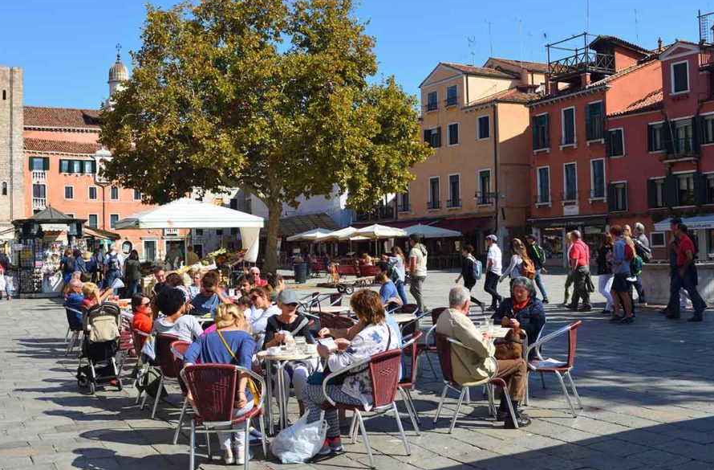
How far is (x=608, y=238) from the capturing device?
47.4 ft

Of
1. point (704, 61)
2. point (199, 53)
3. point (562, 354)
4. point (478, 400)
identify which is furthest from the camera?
point (704, 61)

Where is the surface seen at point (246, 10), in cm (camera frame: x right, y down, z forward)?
(-338, -685, 2444)

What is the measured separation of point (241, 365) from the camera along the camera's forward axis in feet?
19.1

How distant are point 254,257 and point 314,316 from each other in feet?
42.4

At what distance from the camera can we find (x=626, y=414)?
6.80m

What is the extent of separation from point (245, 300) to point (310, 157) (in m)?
16.6

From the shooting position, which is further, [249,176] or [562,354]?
[249,176]

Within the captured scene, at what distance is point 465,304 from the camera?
20.9 ft

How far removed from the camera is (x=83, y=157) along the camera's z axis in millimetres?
68704

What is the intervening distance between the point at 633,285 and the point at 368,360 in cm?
1126

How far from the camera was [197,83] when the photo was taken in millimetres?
23760

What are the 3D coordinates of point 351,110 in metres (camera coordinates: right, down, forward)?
(-0.16, -3.82, 24.61)

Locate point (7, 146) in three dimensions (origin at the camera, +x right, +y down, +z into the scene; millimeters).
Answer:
(-29251, -7389, 66685)

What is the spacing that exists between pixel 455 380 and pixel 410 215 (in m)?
43.0

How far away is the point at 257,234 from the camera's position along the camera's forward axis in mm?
21670

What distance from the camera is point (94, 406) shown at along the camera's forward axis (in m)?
7.79

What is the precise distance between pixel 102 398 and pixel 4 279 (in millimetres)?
15985

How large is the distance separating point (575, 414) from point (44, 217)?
21702mm

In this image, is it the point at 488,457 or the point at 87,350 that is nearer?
the point at 488,457

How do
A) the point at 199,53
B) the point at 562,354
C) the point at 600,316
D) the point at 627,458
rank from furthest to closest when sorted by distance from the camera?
the point at 199,53 → the point at 600,316 → the point at 562,354 → the point at 627,458

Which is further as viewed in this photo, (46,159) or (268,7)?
(46,159)

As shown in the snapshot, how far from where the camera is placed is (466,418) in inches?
270
